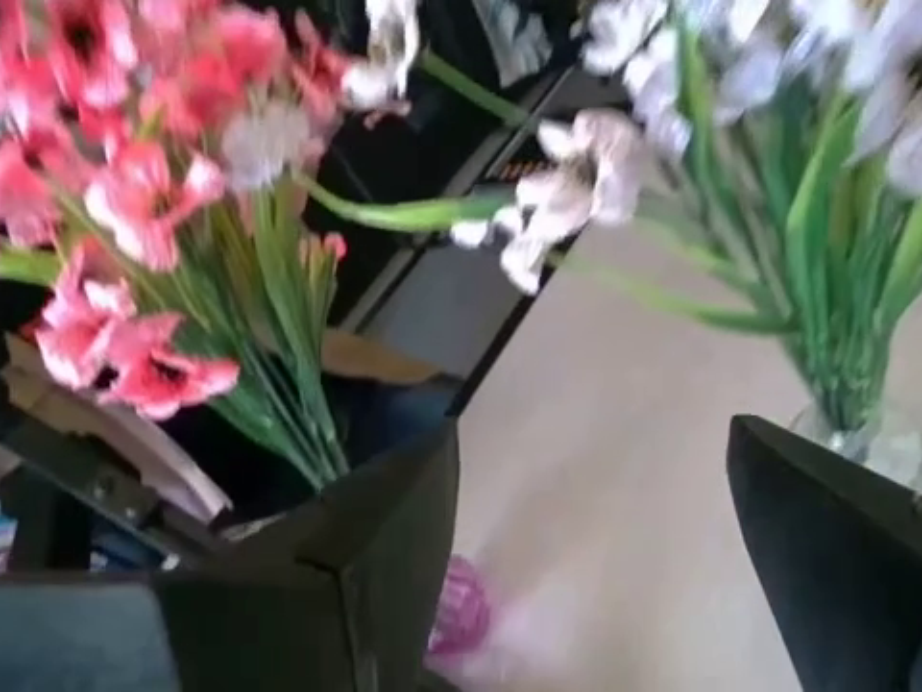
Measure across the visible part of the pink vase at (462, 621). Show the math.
Actual size ≈ 5.6 cm
Edge pixels: (454, 654), (475, 570)
Apparent size = √((475 − 454)² + (654 − 570)²) = 87 px
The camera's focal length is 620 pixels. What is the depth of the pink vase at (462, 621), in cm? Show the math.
Distance = focal length × actual size ÷ apparent size = 620 × 5.6 ÷ 87 = 39.9 cm
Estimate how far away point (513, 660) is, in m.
0.387
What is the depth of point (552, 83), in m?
3.103
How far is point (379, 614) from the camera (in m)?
0.065
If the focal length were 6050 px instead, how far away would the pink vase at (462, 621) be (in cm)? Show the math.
Distance = focal length × actual size ÷ apparent size = 6050 × 5.6 ÷ 87 = 389.4 cm
